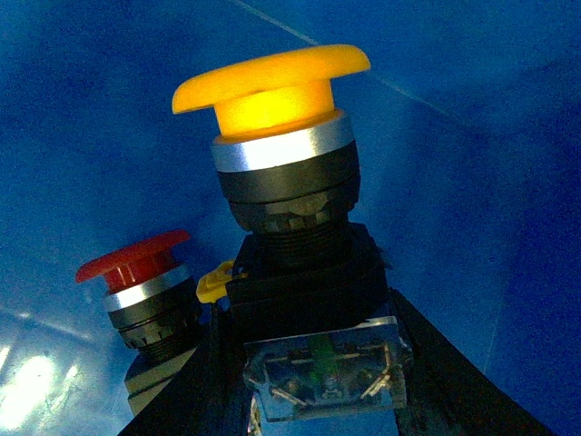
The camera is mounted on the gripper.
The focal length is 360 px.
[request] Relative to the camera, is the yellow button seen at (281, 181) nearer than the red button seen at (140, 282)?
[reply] yes
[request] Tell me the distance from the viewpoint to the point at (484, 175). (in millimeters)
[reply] 191 millimeters
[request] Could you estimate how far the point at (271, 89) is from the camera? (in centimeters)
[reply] 6.5 centimeters
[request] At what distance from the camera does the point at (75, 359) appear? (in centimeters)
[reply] 13.6 centimeters
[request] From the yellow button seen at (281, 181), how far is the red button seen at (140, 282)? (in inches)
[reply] 2.9 inches
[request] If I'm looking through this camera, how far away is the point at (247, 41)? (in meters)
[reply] 0.167 meters
